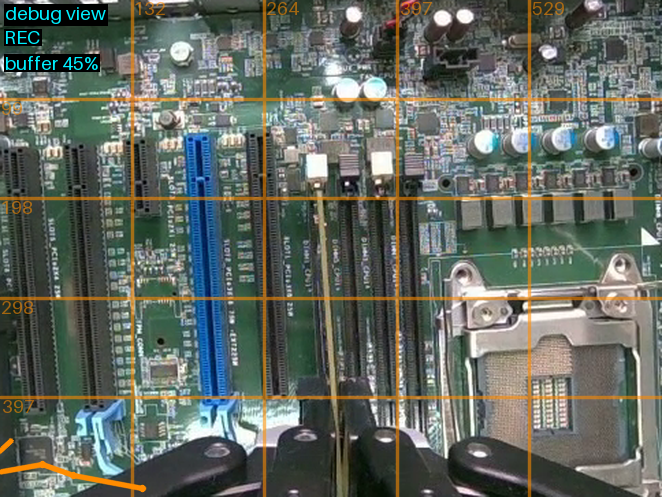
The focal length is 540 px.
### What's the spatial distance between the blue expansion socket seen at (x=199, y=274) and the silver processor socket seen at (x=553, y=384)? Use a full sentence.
The silver processor socket seen at (x=553, y=384) lies at a distance from the blue expansion socket seen at (x=199, y=274) of about 12.9 centimetres.

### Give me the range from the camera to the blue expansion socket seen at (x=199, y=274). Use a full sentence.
In this image, the depth of the blue expansion socket seen at (x=199, y=274) is roughly 17.9 centimetres.

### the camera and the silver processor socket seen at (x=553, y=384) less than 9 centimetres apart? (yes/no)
No

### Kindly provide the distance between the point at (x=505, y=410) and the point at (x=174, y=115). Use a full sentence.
A string stretched from the point at (x=505, y=410) to the point at (x=174, y=115) would measure 15.4 centimetres.

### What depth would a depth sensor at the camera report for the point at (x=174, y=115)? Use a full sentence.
The point at (x=174, y=115) appears at a camera distance of 18.2 centimetres.

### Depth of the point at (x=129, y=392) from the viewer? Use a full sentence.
The camera is separated from the point at (x=129, y=392) by 19.0 centimetres.

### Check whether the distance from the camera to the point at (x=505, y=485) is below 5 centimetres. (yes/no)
No

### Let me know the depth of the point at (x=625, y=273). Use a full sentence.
The point at (x=625, y=273) has a depth from the camera of 19.4 centimetres.

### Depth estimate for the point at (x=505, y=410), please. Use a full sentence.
Measured from the camera, the point at (x=505, y=410) is 19.3 centimetres away.

